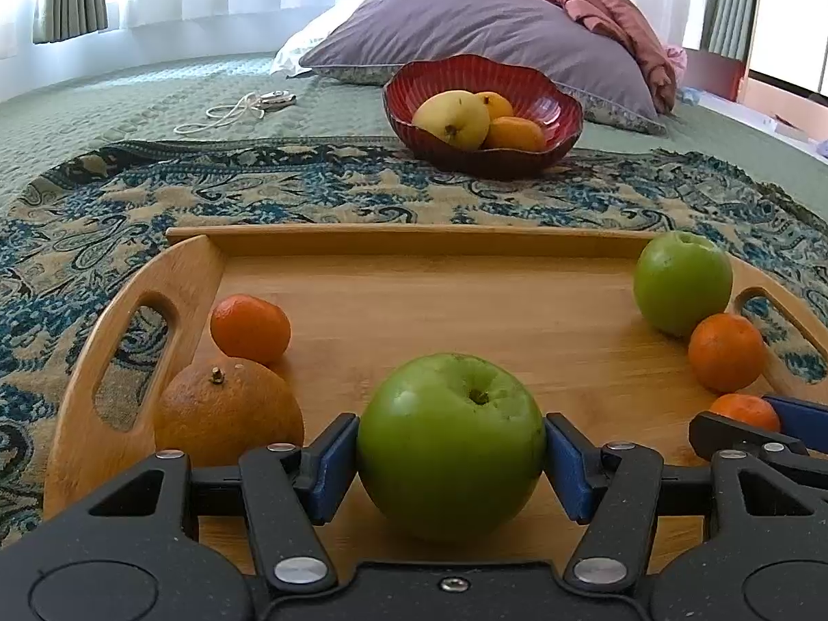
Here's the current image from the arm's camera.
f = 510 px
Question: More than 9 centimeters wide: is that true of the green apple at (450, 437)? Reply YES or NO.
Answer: NO

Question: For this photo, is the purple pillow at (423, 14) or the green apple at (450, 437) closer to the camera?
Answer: It looks like the green apple is nearer.

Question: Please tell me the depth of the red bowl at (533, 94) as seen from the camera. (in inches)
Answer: Looks like 22.3 inches.

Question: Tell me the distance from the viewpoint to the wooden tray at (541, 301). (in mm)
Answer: It's roughly 285 millimeters from the lens.

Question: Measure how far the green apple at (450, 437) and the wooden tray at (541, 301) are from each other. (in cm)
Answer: I'd say 17.5 centimeters.

